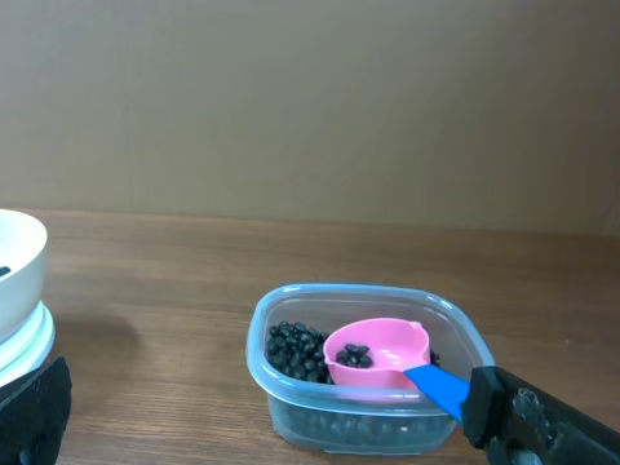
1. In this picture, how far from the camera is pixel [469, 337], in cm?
roughly 30.5 cm
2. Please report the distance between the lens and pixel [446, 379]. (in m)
roughly 0.248 m
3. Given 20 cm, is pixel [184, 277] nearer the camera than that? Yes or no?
no
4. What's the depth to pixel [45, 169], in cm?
roughly 58.6 cm
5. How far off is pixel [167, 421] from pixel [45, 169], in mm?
roughly 469 mm
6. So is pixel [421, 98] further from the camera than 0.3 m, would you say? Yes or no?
yes
